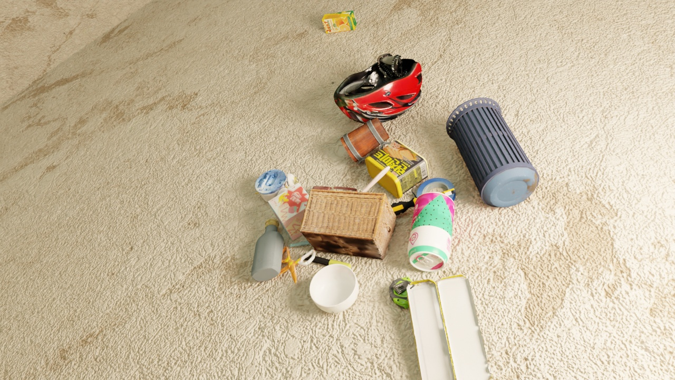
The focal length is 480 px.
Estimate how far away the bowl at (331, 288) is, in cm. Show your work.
Opposite edges: (309, 288), (358, 288)
Real size across the view ≈ 10.6 cm
Apparent size = 358 - 309 = 49 px
Depth = focal length × real size / apparent size = 480 × 10.6 / 49 = 103.8 cm
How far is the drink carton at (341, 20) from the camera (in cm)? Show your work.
Opposite edges: (322, 24), (355, 19)
Real size across the view ≈ 12.4 cm
Apparent size = √((355 - 322)² + (24 - 19)²) = 33 px
Depth = focal length × real size / apparent size = 480 × 12.4 / 33 = 180.4 cm
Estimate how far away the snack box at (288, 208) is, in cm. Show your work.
Opposite edges: (276, 196), (302, 236)
Real size across the view ≈ 12.0 cm
Apparent size = √((302 - 276)² + (236 - 196)²) = 48 px
Depth = focal length × real size / apparent size = 480 × 12.0 / 48 = 120.0 cm
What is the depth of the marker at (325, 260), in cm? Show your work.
Opposite edges: (306, 257), (350, 266)
Real size across the view ≈ 10.5 cm
Apparent size = √((350 - 306)² + (266 - 257)²) = 45 px
Depth = focal length × real size / apparent size = 480 × 10.5 / 45 = 112.0 cm
